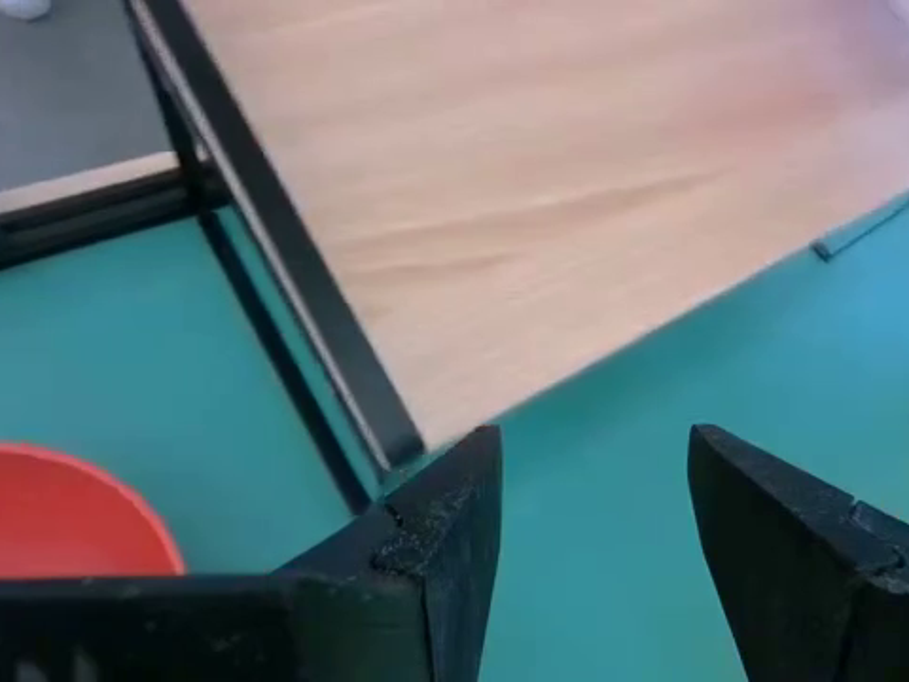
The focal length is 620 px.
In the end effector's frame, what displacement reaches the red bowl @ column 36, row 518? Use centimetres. 22.0 cm left, then 9.7 cm down, then 11.5 cm forward.
